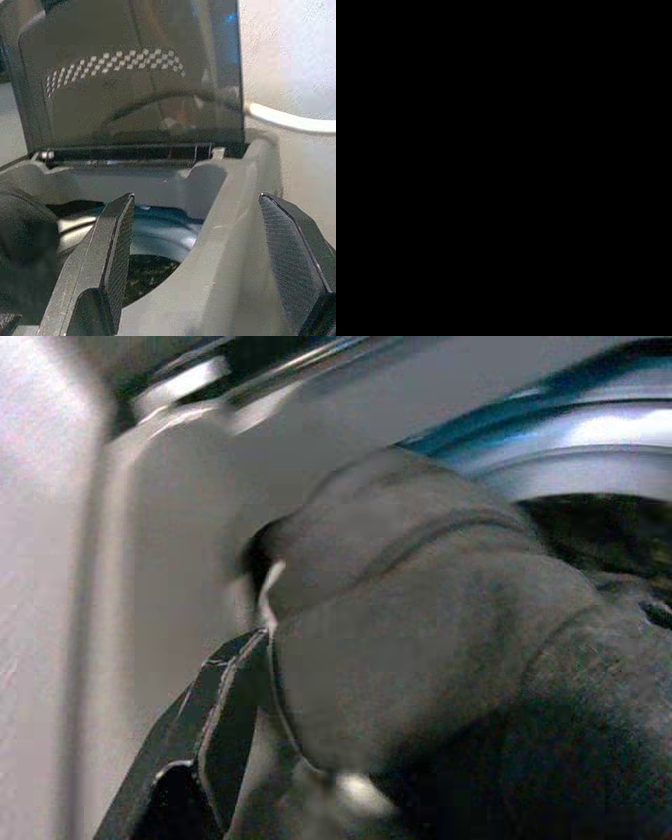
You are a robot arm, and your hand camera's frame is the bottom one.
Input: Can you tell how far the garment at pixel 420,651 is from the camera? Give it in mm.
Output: ~109 millimetres
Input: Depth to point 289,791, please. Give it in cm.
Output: ~11 centimetres
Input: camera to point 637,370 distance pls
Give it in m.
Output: ~0.31 metres
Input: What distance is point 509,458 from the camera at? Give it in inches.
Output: ~15 inches
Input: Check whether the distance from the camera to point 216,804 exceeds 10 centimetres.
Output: No
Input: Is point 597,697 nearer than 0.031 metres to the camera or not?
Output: No
